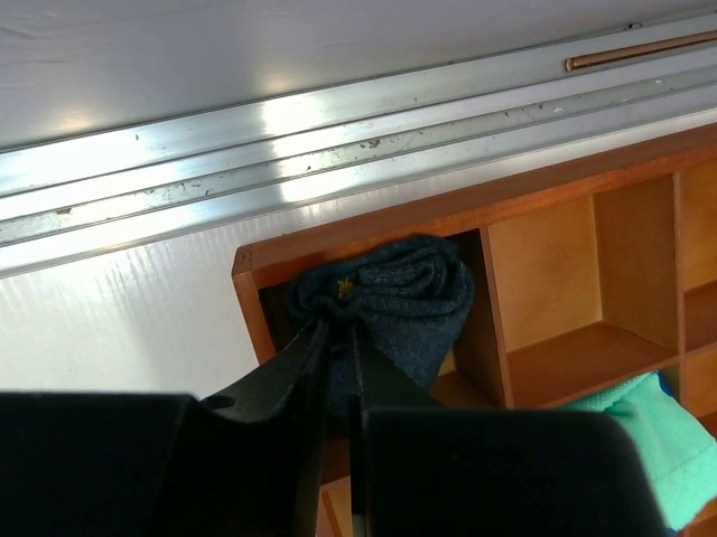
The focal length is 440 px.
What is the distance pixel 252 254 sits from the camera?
0.164 meters

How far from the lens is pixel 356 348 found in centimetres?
11.0

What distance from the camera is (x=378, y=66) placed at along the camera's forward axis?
0.207 metres

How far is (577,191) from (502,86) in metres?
0.086

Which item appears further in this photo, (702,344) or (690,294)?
(690,294)

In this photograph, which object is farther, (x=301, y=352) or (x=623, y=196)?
(x=623, y=196)

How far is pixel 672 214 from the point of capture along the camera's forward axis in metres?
0.173

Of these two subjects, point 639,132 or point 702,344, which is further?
point 639,132

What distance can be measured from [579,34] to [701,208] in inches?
4.31

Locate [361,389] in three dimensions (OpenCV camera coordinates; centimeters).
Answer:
(0.1, 2.3, 8.4)

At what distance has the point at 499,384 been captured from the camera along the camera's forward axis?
174mm

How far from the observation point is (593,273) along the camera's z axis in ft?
0.706

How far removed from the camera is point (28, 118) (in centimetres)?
17.2

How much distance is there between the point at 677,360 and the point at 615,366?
0.025 metres

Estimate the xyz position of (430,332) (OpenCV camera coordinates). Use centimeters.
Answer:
(2.5, 2.1, 15.0)

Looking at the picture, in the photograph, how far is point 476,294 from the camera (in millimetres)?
169

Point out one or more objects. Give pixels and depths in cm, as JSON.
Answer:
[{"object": "socks", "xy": [392, 293], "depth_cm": 14.7}]

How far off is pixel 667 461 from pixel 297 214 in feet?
0.592
